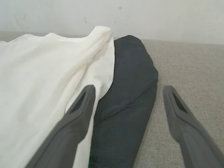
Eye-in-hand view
1. Please tell me the depth of the spot at pixel x=138, y=30 as seen from the camera. Give it in inches. Round it. Use a full sentence.
The spot at pixel x=138, y=30 sits 23 inches from the camera.
2. In terms of distance to the camera, which is greater: the spot at pixel x=131, y=138 or the black sleeve at x=125, y=96? Use a full sentence.
As for the spot at pixel x=131, y=138 and the black sleeve at x=125, y=96, the farther away is the black sleeve at x=125, y=96.
3. Between the spot at pixel x=89, y=9 and the spot at pixel x=86, y=114, what's closest to the camera? Use a full sentence.
Of the spot at pixel x=89, y=9 and the spot at pixel x=86, y=114, the camera is closer to the spot at pixel x=86, y=114.
4. the camera and the spot at pixel x=223, y=15 less than 36 inches apart? Answer yes or no.
Yes
5. Distance, the black sleeve at x=125, y=96 to the spot at pixel x=223, y=15? Give it in inches. Round it. Use a full sentence.
The estimated distance from the spot at pixel x=223, y=15 to the black sleeve at x=125, y=96 is 19 inches.
6. Looking at this photo, what's the depth of the spot at pixel x=131, y=151? Give it in inches. Round it. Use a full sentence.
The z-distance from the camera to the spot at pixel x=131, y=151 is 7 inches.
7. the depth at the spot at pixel x=146, y=99? Give it in inches. Round it. Use a full sentence.
The camera is separated from the spot at pixel x=146, y=99 by 9 inches.
